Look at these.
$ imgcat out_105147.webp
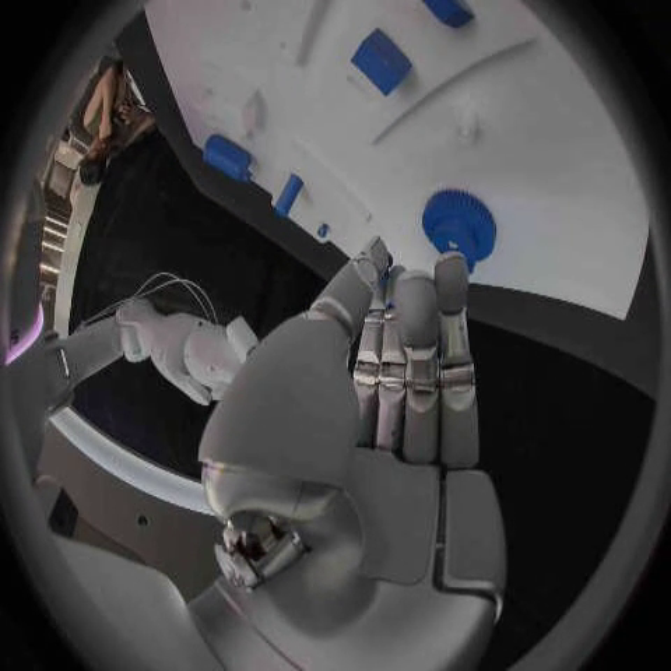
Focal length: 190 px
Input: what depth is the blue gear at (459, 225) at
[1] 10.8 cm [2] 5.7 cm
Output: [1]
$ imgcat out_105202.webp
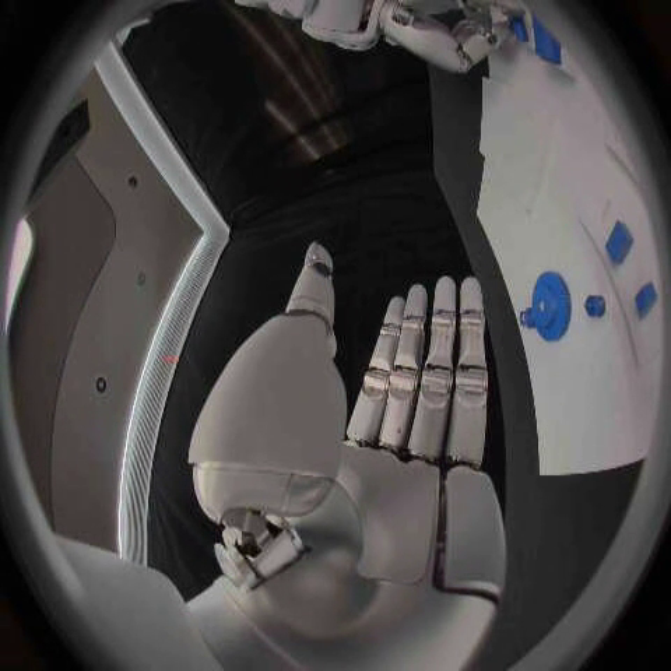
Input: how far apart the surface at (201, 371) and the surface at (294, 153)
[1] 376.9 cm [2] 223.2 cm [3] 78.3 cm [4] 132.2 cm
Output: [4]
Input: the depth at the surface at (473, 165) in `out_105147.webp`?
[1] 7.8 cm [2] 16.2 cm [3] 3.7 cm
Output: [1]
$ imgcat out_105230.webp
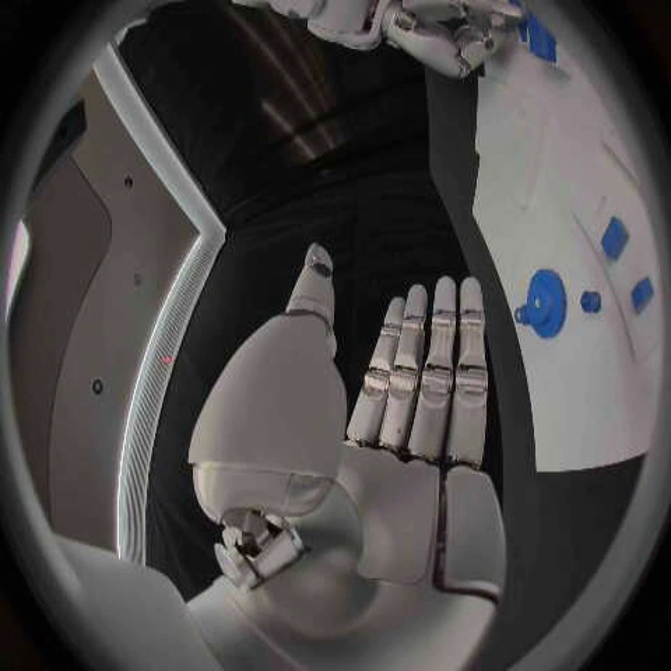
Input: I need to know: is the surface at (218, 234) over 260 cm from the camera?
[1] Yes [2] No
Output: [2]
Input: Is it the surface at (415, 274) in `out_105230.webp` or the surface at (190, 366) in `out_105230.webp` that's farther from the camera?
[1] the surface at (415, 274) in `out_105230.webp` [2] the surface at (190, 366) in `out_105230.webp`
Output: [2]
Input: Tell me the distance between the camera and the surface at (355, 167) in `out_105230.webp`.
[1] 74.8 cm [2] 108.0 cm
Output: [2]
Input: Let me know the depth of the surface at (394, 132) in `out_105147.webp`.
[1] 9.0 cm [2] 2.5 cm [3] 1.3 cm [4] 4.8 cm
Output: [1]
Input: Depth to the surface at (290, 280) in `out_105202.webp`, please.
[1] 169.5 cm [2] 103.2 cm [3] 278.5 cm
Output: [2]
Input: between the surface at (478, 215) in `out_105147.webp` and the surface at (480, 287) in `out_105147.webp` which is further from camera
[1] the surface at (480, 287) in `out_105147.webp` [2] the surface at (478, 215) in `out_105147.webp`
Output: [1]
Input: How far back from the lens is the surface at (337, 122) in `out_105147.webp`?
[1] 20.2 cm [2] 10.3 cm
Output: [2]
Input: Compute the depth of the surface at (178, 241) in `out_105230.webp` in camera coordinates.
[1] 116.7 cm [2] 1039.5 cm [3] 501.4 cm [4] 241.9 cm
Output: [1]
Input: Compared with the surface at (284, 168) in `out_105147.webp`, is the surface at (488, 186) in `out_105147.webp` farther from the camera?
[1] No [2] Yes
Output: [1]
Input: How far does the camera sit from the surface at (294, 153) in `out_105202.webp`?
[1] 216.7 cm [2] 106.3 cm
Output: [2]
